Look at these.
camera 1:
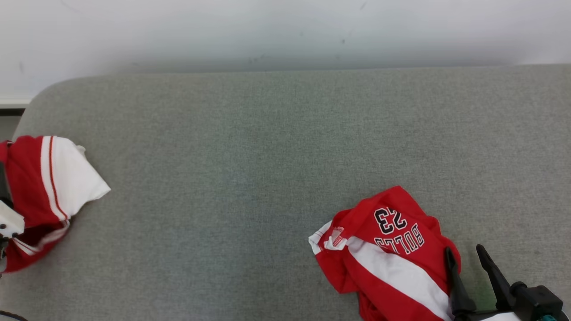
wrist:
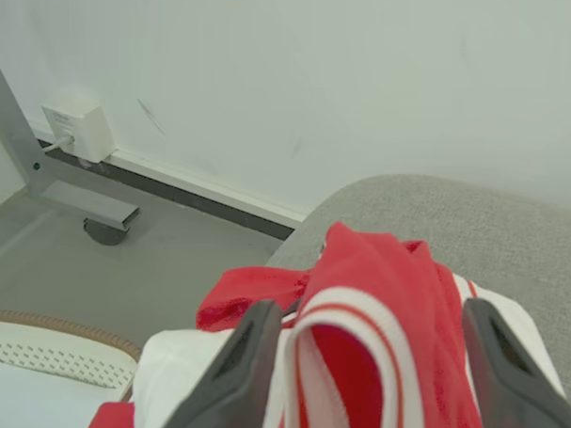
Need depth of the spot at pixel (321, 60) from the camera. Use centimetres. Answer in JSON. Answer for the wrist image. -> {"value_cm": 58.6}
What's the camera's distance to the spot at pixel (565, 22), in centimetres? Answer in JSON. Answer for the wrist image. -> {"value_cm": 39.1}
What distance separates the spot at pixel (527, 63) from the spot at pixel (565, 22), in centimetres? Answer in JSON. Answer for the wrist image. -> {"value_cm": 5.0}
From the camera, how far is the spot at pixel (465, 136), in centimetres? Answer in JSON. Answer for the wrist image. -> {"value_cm": 51.9}
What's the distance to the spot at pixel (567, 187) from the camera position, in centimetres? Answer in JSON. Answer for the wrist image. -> {"value_cm": 47.0}
